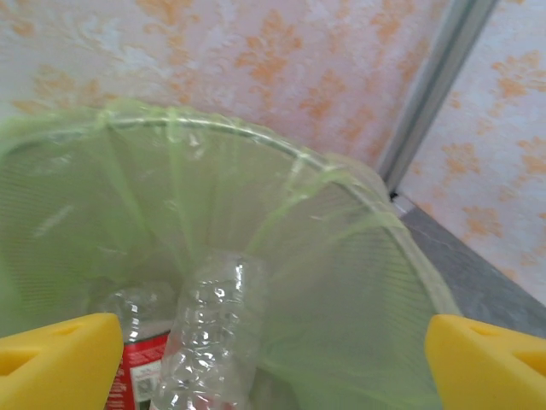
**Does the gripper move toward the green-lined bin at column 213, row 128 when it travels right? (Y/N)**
N

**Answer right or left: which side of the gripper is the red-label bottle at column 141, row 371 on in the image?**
left

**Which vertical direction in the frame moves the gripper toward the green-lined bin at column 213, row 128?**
up

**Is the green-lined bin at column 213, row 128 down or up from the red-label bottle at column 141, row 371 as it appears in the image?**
up

